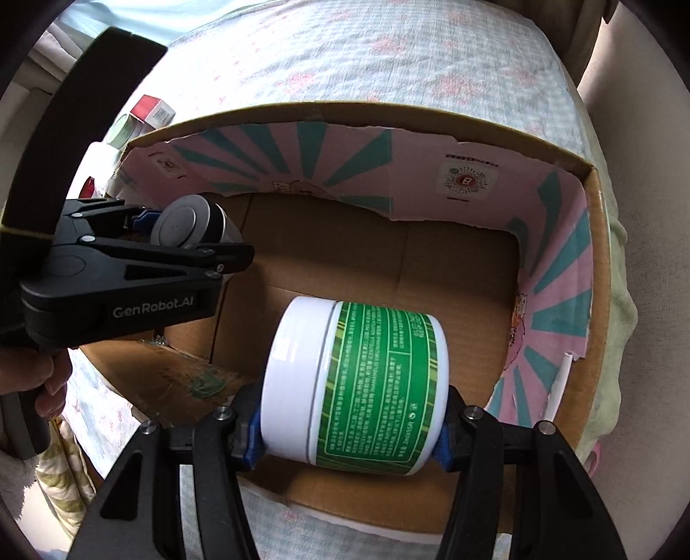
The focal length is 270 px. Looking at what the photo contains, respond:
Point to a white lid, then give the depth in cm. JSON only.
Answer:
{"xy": [296, 381], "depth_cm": 7.4}

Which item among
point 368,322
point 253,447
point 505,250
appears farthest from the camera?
point 505,250

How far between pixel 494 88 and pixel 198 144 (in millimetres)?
231

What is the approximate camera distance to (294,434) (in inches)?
2.84

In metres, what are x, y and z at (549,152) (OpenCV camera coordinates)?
(0.081, -0.054, 0.070)

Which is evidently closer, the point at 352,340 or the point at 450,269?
the point at 352,340

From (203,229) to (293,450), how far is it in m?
0.11

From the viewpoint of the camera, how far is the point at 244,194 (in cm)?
19.9

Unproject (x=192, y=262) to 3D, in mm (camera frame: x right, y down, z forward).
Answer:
(-67, -12, 103)

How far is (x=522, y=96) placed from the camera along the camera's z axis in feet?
0.45

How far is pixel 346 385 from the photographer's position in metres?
0.07

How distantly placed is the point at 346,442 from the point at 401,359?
0.101ft

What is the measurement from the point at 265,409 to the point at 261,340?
0.11 metres

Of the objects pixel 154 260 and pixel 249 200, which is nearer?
pixel 154 260

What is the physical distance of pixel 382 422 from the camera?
0.231 ft

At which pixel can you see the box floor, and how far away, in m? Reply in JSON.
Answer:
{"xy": [328, 267], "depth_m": 0.169}

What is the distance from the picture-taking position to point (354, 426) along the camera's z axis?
0.07 metres

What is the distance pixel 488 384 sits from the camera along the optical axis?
13.2 centimetres

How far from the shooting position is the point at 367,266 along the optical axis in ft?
0.53
